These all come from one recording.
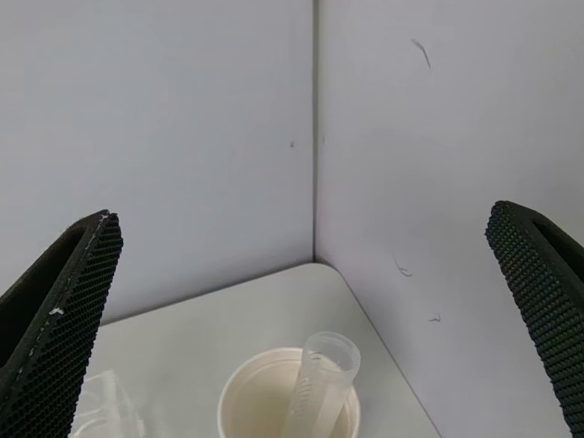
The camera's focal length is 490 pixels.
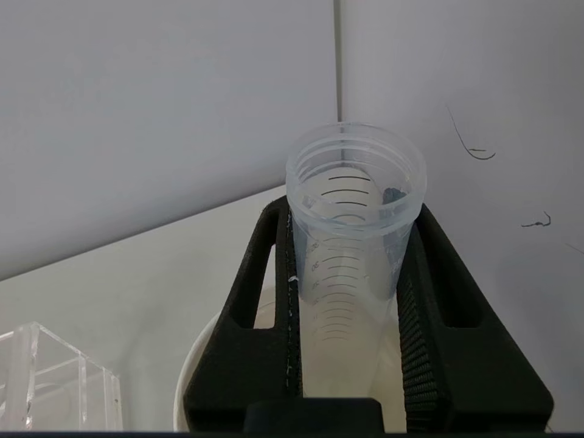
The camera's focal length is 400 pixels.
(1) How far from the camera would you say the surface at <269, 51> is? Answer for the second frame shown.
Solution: ~244 millimetres
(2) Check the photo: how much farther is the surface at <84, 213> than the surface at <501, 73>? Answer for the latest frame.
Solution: ~149 millimetres
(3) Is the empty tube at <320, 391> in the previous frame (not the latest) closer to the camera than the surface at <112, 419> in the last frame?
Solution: nope
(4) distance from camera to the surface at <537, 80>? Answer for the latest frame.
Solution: ~118 millimetres
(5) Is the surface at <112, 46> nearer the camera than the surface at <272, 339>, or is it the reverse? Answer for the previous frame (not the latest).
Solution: the surface at <112, 46>
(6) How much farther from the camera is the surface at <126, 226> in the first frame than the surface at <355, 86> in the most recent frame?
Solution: 118 millimetres
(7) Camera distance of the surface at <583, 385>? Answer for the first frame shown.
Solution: ~89 millimetres
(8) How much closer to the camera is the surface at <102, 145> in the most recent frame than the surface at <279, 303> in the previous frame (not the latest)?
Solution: 174 millimetres
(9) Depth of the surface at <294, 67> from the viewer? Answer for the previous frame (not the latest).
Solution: ~349 millimetres
